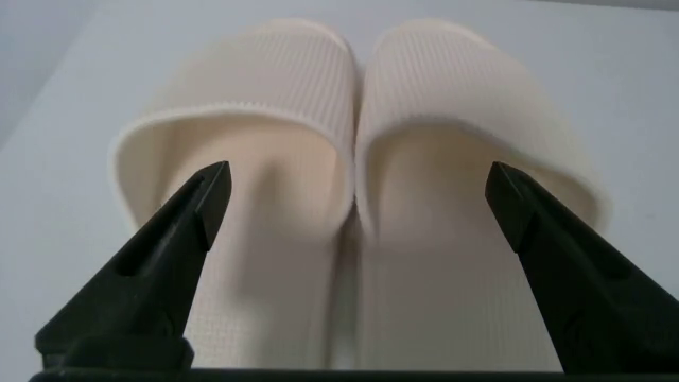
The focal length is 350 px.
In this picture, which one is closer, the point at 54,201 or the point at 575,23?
the point at 54,201

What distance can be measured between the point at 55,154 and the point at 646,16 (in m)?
0.38

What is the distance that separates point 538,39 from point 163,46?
24.9 centimetres

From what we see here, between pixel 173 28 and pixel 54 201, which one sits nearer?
pixel 54 201

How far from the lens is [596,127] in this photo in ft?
0.65

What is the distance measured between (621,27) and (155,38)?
1.040 feet

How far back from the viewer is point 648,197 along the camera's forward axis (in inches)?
6.99

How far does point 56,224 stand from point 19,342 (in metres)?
0.05

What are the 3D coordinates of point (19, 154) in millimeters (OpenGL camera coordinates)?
(-171, 18, -185)

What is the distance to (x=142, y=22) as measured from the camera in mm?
240

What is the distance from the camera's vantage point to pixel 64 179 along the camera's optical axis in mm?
177

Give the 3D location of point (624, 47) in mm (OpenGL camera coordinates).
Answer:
(191, 94, -232)

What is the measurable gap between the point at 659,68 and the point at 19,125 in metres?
0.39

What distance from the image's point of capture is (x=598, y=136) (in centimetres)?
19.6

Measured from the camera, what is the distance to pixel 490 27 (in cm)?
23.8

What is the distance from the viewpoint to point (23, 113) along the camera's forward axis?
20.2 centimetres

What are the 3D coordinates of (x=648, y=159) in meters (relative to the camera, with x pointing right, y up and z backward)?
(0.170, 0.016, -0.189)

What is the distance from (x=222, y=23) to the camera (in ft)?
0.78

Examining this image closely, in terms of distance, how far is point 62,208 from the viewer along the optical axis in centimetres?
17.0

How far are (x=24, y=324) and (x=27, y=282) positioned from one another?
18mm
